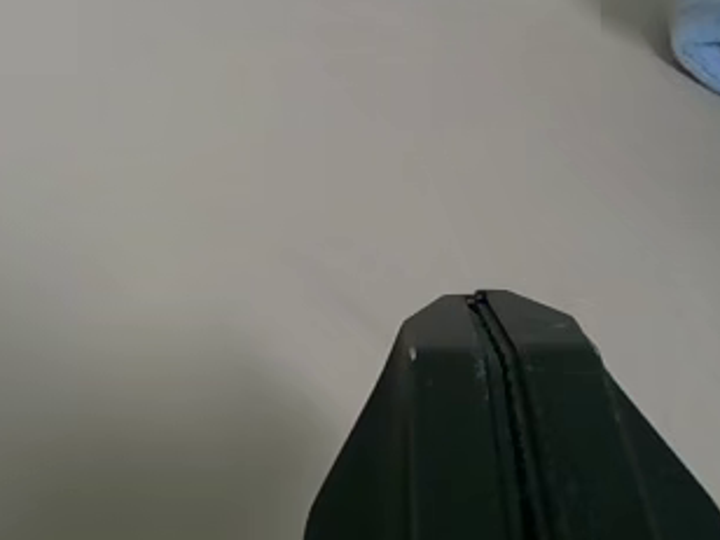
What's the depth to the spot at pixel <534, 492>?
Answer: That's 6.4 cm.
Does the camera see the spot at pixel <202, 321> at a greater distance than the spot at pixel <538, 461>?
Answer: Yes.
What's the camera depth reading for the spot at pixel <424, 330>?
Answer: The depth is 7.9 cm.
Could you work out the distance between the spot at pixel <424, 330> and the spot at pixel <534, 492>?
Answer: Somewhere around 2.0 cm.
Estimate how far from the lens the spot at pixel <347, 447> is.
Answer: Close to 7.4 cm.
